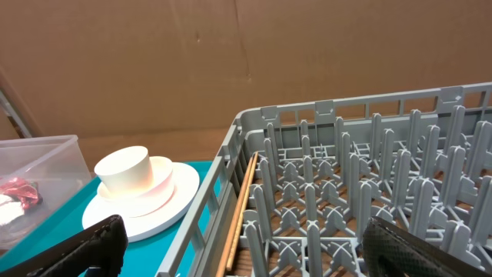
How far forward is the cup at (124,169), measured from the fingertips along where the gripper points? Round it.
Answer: 9 inches
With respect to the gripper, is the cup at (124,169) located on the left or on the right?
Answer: left
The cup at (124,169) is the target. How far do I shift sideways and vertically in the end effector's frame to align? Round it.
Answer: left by 7 inches, down by 5 inches
